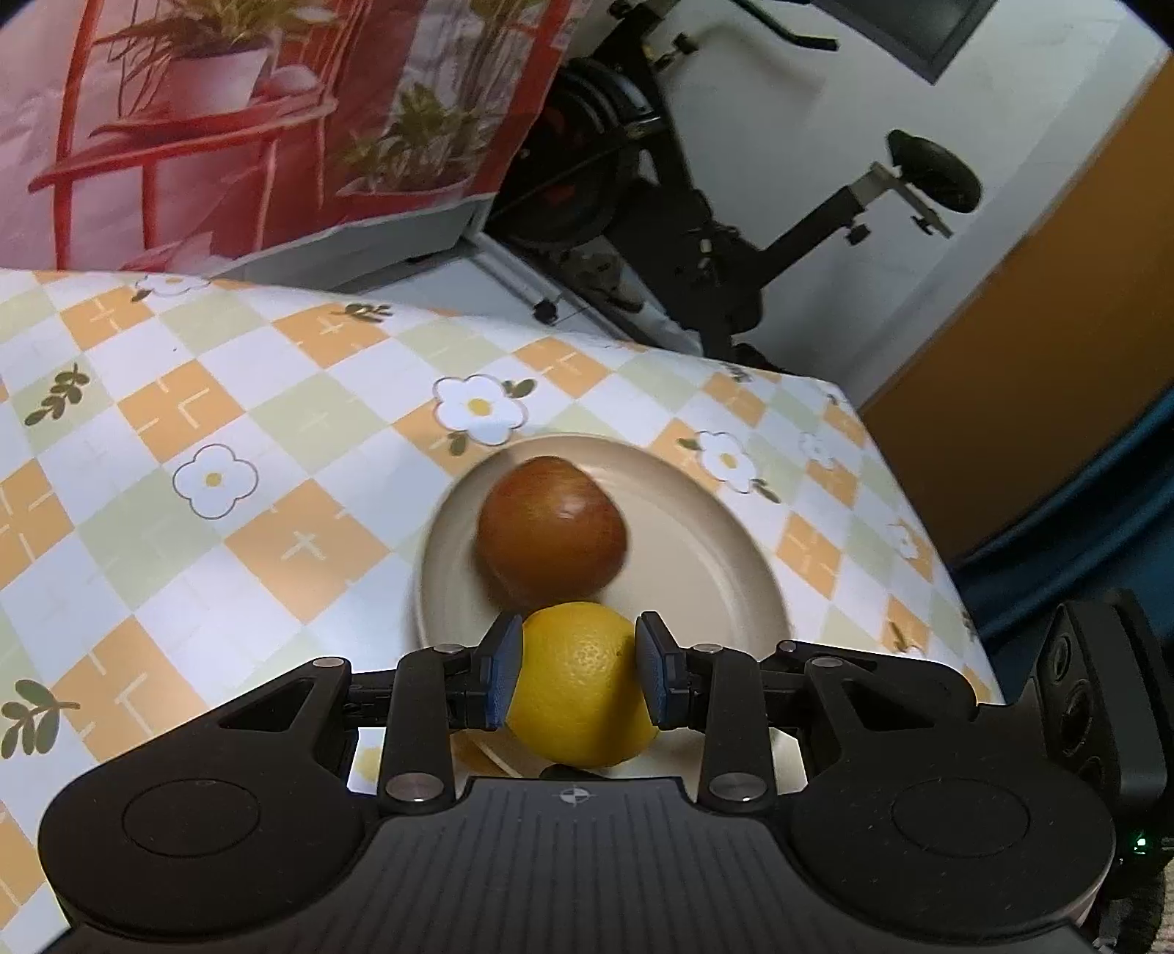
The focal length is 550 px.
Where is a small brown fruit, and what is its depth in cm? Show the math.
Location: (552, 538)
Edge pixels: (502, 478), (597, 591)
Size in pixels = sqrt((597 - 502)**2 + (591 - 478)**2) = 148 px
Actual size ~ 6.2 cm
Distance = focal length * actual size / size in pixels = 550 * 6.2 / 148 = 23.0 cm
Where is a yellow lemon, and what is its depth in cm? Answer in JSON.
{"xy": [577, 707], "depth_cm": 15.3}
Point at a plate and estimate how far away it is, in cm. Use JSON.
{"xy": [695, 568], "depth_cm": 30.2}
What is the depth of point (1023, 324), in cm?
54.6
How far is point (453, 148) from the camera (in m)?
0.877
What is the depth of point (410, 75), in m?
0.652
